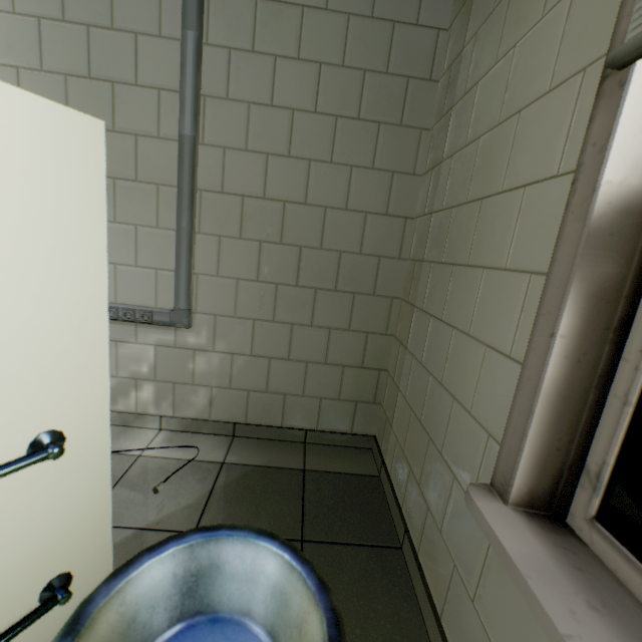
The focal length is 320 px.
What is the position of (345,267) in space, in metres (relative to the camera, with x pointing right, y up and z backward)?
(0.16, 0.34, -2.04)

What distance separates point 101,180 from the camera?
1.92 feet

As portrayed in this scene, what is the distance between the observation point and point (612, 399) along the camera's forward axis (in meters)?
0.73

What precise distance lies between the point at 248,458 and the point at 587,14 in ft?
7.68

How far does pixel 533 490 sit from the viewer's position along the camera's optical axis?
2.76ft

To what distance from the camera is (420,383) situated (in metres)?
1.59

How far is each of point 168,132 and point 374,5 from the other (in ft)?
4.36

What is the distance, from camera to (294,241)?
199cm

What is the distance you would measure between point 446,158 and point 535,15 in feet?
1.97

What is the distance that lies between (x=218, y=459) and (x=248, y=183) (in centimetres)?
170

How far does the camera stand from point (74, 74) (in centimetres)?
176

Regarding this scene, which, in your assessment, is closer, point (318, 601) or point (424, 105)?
point (318, 601)

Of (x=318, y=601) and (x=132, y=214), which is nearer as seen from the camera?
(x=318, y=601)

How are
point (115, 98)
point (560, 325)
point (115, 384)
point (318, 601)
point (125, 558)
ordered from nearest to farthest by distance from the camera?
point (318, 601), point (560, 325), point (125, 558), point (115, 98), point (115, 384)

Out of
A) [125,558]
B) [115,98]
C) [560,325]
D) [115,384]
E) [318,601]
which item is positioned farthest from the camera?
[115,384]

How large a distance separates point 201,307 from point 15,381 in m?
1.56

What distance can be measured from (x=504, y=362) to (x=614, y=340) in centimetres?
28

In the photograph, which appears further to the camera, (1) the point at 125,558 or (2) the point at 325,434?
(2) the point at 325,434

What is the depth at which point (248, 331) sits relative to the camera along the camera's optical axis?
211 cm

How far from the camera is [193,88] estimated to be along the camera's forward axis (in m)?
1.75

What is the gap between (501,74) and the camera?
1.17m

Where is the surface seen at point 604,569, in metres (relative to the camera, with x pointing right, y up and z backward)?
(0.62, -0.55, -0.71)

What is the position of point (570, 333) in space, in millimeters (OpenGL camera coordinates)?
(585, -29, -753)
